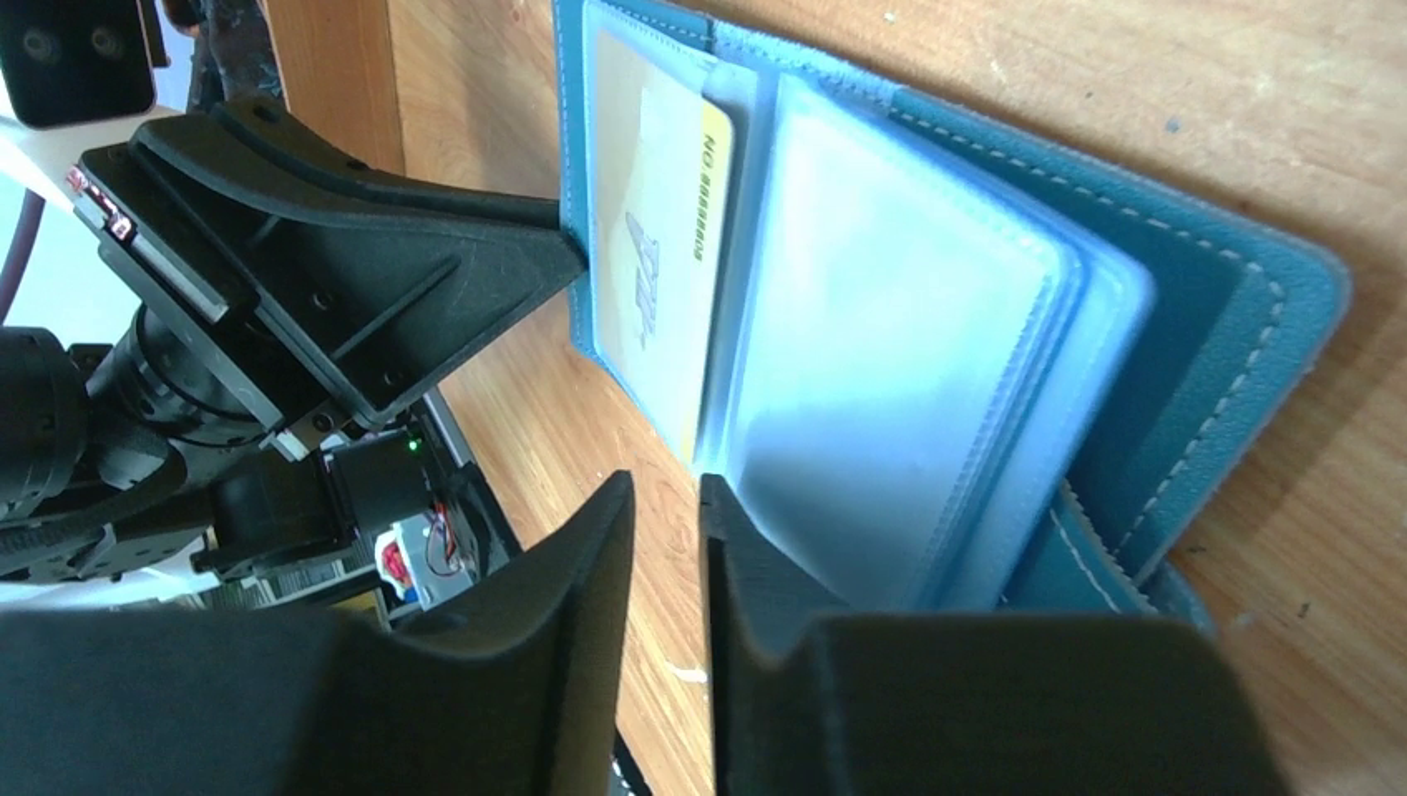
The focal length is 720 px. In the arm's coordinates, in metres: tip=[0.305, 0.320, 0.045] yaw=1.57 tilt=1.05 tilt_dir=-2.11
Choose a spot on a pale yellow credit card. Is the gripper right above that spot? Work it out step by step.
Pale yellow credit card: pixel (661, 131)
Spot straight below the gripper: (720, 470)
Offset right in the image ≈ -0.016 m
Offset up in the image ≈ 0.069 m
Image right, in the arm's axes = (cos(yaw), sin(yaw)) = (cos(1.57), sin(1.57)) = (0.001, 1.000)
Image up, in the arm's axes = (-sin(yaw), cos(yaw)) = (-1.000, 0.001)
Move = offset right · image right + offset up · image up = -0.016 · (0.001, 1.000) + 0.069 · (-1.000, 0.001) = (-0.069, -0.016) m
Target = tip + move = (0.305, 0.320) + (-0.069, -0.016) = (0.236, 0.304) m
Length of the move = √((-0.069)² + (-0.016)²) = 0.071 m
Lined up (within 0.02 m)? 0.071 ≥ 0.02, so no
